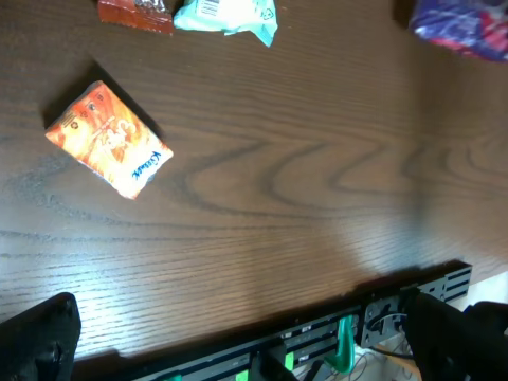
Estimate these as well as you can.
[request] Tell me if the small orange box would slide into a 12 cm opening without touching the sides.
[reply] Yes
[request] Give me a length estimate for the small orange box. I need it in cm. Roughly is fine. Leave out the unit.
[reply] 7
